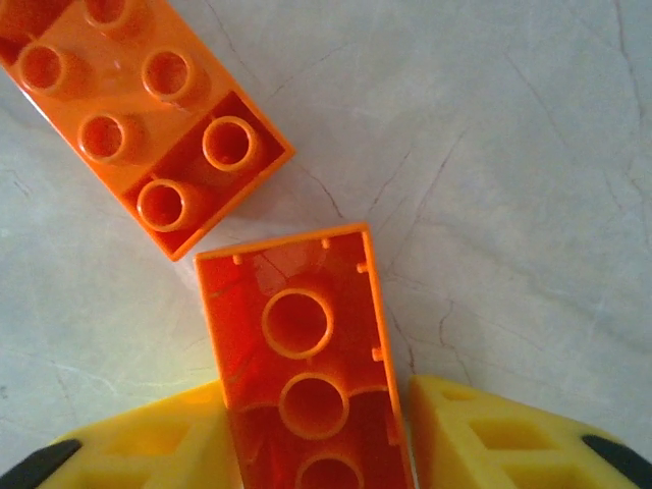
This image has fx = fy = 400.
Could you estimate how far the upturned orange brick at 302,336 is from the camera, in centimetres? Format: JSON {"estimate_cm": 8.0}
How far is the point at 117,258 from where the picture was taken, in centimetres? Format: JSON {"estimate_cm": 9.6}
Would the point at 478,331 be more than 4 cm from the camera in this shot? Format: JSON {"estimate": true}
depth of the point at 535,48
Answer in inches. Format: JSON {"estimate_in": 3.4}
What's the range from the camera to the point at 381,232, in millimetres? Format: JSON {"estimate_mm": 91}
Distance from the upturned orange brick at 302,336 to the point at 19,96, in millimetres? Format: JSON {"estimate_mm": 88}
